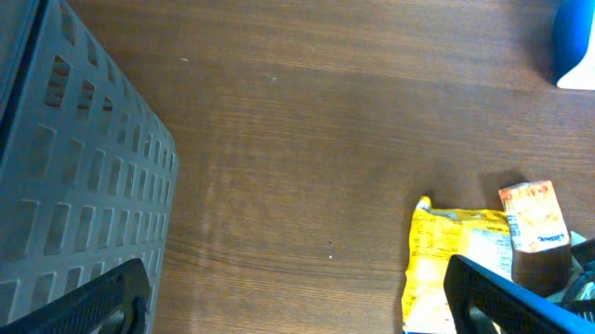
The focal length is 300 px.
Someone sharing the camera's viewpoint is told to glance toward the yellow packet at (457, 231). With 12 o'clock straight ahead, should they glance nearer 9 o'clock or 3 o'clock? Answer: 3 o'clock
Were the yellow packet at (457, 231) dragged directly toward the gripper, would it drift right or left in this view? Answer: Left
